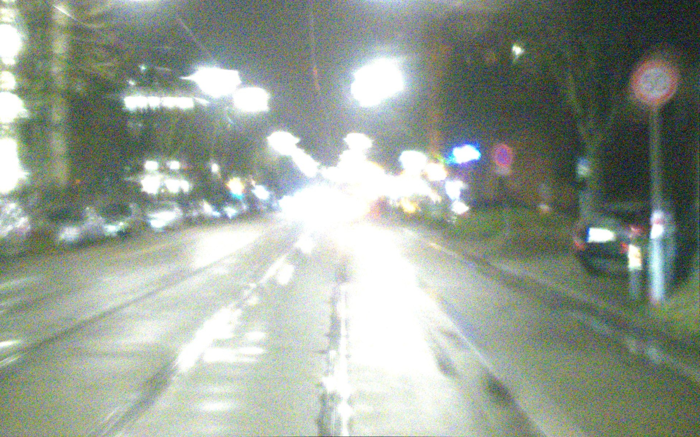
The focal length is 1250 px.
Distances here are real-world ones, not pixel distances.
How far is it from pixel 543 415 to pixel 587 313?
28.6 ft

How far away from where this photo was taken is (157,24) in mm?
57470

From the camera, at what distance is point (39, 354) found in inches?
466

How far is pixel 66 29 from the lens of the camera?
3883cm

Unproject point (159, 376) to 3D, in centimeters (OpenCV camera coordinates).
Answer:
(-158, 136, 1053)

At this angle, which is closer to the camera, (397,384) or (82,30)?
(397,384)

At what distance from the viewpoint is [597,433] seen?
328 inches

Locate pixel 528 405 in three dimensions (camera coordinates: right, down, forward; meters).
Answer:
(1.33, 1.40, 9.20)

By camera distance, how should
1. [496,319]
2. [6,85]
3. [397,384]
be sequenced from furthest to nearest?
[6,85] > [496,319] > [397,384]

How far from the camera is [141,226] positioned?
5153cm

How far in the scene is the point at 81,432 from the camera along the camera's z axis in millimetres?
8091

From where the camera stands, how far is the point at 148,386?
10.1 metres

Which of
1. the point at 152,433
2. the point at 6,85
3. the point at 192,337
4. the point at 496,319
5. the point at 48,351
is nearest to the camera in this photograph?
the point at 152,433

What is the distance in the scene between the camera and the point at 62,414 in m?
8.48

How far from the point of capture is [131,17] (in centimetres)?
4867

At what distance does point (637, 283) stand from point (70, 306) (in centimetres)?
796

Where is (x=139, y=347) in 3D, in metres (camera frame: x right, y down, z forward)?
(-2.06, 1.31, 12.39)

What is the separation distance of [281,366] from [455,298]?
8.39 meters

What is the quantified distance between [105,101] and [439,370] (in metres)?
39.2

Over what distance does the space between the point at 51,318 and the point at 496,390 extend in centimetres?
696

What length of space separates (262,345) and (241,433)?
4751mm

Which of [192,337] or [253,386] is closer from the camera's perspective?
[253,386]

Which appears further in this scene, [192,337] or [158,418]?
[192,337]
